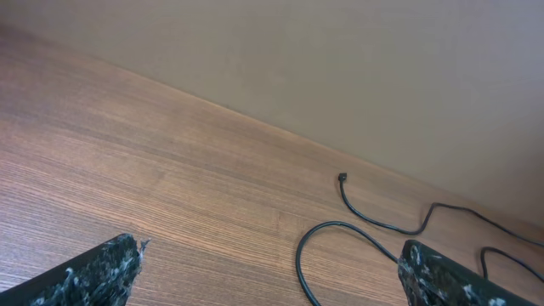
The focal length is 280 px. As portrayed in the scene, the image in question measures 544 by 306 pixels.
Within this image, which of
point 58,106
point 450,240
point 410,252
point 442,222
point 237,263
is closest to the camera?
point 410,252

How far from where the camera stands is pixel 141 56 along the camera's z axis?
0.564 metres

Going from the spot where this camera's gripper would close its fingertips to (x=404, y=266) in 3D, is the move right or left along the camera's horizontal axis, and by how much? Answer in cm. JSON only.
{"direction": "right", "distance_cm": 4.6}

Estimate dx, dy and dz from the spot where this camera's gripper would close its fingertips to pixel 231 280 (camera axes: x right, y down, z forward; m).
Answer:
(-0.040, 0.092, 0.177)

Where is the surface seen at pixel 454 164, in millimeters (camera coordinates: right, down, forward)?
(452, 27, 679)

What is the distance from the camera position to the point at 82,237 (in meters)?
0.248

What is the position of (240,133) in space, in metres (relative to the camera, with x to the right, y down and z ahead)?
(-0.061, -0.039, 0.536)

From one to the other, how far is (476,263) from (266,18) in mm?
587

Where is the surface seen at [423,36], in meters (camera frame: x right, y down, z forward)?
(0.296, -0.229, 0.535)

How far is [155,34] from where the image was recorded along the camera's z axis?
21.34 inches

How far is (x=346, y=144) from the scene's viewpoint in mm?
658

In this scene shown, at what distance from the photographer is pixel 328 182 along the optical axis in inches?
20.13

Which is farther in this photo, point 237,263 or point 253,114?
point 253,114

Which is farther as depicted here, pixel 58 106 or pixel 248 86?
pixel 248 86

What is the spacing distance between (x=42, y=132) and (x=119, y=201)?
147 millimetres

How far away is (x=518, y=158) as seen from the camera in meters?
0.665

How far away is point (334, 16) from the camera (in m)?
0.521

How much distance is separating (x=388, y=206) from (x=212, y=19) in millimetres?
493

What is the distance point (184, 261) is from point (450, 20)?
2.006 feet

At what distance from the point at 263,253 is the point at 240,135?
0.266m

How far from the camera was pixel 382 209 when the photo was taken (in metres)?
0.509

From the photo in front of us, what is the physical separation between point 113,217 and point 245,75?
394 millimetres

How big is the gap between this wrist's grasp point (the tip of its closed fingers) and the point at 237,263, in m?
0.216

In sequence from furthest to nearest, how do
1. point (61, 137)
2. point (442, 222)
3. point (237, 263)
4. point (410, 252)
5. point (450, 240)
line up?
point (442, 222), point (450, 240), point (61, 137), point (237, 263), point (410, 252)

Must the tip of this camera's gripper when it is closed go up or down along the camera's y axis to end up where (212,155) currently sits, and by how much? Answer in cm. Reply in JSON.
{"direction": "up", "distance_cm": 3.1}

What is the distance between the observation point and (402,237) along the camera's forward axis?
0.457m
